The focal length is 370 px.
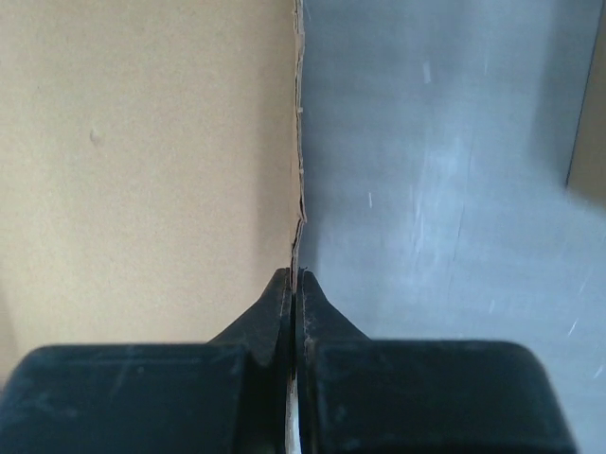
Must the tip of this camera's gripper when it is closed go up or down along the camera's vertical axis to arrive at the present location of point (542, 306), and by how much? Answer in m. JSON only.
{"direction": "down", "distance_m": 0.021}

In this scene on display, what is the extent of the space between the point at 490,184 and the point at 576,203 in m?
0.040

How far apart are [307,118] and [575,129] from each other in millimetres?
112

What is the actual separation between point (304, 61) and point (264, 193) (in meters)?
0.060

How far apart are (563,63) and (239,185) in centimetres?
14.3

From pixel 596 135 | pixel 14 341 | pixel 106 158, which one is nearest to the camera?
pixel 596 135

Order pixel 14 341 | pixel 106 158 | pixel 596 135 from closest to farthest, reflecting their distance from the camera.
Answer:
pixel 596 135, pixel 106 158, pixel 14 341

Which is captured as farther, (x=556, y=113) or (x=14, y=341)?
(x=14, y=341)

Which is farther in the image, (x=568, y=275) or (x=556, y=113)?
(x=568, y=275)

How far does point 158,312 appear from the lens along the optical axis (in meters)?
0.210

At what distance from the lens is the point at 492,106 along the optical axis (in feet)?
0.502

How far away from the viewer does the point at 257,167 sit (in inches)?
6.77

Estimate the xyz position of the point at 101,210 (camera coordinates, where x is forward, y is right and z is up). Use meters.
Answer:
(0.188, -0.100, 0.011)

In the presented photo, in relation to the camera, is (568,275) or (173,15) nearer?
(173,15)

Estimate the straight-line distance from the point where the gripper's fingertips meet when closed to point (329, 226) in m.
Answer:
0.041

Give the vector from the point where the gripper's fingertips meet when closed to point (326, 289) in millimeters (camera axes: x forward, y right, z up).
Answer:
(45, 17, -13)

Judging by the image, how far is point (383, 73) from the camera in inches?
5.98

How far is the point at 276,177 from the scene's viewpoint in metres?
0.173

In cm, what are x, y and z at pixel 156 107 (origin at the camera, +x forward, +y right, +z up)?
(16.5, -6.3, 5.5)

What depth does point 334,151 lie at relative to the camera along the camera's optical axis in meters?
0.166

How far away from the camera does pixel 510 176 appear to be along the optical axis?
163 mm

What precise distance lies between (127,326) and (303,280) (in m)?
0.140

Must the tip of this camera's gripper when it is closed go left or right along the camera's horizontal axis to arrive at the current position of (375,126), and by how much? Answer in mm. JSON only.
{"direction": "right", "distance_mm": 36}

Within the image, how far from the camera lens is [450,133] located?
0.521ft

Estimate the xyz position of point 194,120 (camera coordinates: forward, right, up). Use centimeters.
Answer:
(16.6, -4.6, 5.0)

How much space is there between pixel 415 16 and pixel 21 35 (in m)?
0.165

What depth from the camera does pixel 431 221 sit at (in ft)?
0.573
